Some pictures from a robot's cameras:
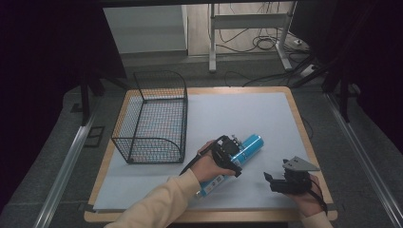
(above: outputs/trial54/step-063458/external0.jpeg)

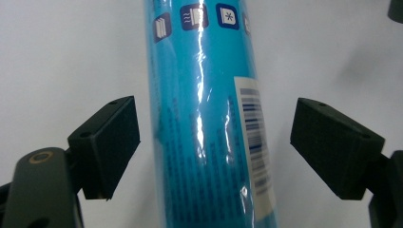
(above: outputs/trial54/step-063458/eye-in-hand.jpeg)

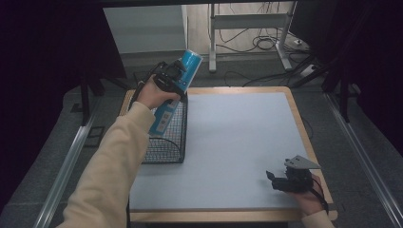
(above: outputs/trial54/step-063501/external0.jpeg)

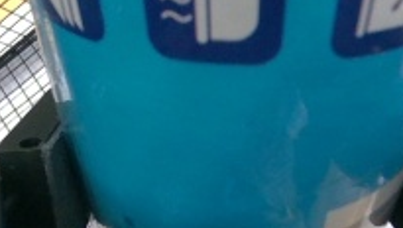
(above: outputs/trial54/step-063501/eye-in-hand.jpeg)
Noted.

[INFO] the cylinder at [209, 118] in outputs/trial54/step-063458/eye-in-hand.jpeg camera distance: 8.3cm
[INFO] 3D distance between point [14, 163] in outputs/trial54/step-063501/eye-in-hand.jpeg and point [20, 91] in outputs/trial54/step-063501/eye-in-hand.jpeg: 26.5cm
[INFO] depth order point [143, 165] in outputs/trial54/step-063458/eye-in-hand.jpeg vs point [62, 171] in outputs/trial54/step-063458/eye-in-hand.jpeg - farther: point [143, 165] in outputs/trial54/step-063458/eye-in-hand.jpeg
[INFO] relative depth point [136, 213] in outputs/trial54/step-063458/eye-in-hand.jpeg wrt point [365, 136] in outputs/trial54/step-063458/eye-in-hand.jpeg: 6.7cm
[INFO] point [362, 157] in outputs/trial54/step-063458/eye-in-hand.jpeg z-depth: 6.8cm
